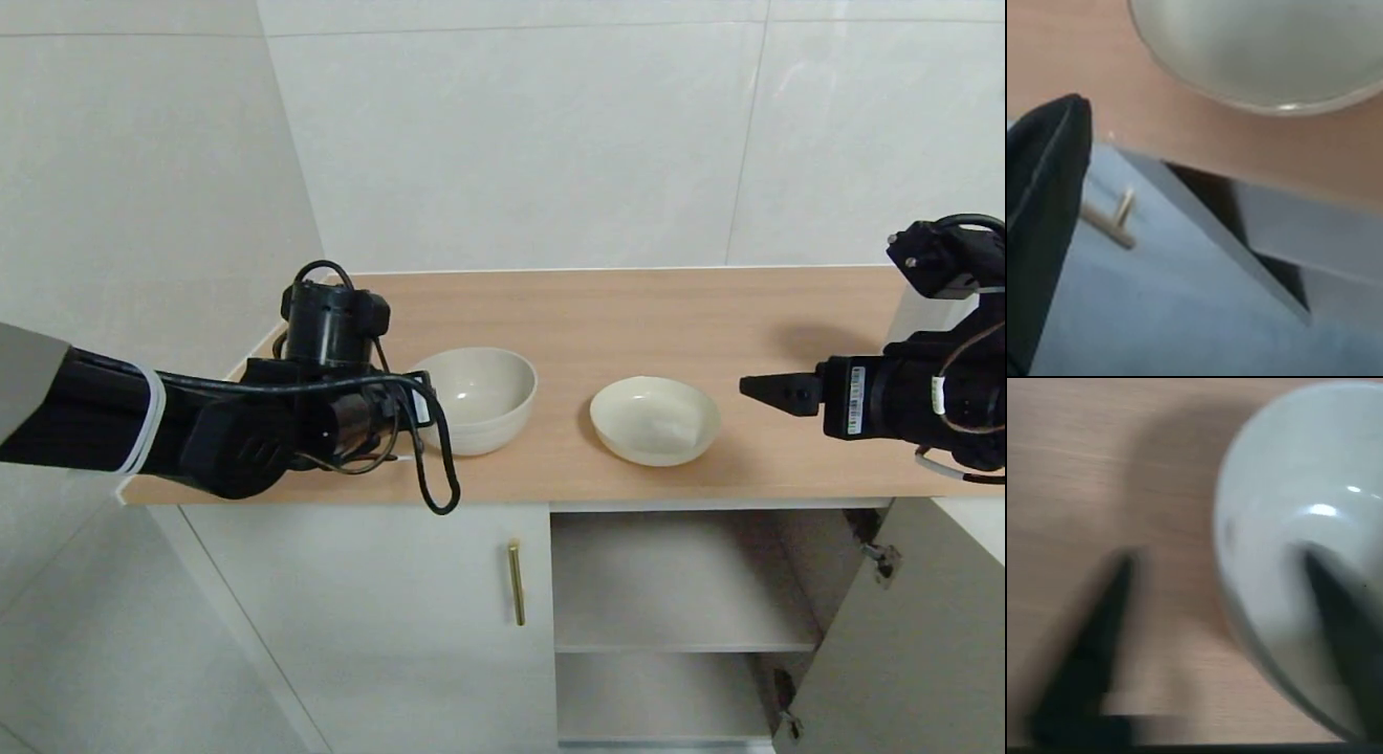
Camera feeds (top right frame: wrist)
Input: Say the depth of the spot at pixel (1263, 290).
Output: approximately 74.1 centimetres
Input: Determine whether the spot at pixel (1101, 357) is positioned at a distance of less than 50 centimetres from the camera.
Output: no
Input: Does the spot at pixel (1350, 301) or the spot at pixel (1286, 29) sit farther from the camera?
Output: the spot at pixel (1350, 301)
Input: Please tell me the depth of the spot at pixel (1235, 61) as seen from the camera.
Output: approximately 30.0 centimetres
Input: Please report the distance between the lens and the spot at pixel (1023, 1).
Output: approximately 34.6 centimetres
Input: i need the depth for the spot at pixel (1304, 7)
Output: approximately 30.2 centimetres
